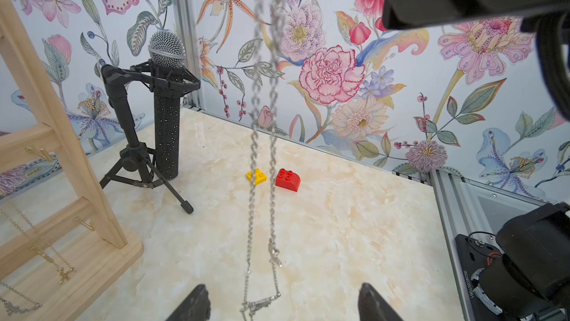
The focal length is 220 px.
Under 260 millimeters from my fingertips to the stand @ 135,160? no
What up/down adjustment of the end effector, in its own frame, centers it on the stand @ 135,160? 47 millimeters down
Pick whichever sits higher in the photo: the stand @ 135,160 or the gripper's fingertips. the stand @ 135,160
